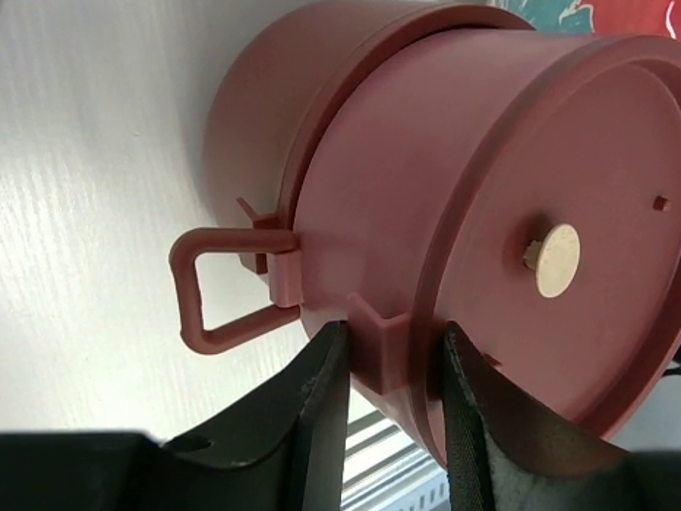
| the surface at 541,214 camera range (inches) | 6 |
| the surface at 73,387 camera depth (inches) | 11 |
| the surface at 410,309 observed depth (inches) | 5 |
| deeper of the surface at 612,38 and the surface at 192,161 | surface at 192,161 |
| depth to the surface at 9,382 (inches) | 10 |
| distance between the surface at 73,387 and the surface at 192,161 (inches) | 5 |
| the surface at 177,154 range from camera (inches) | 10 |
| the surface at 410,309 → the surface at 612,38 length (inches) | 3 |
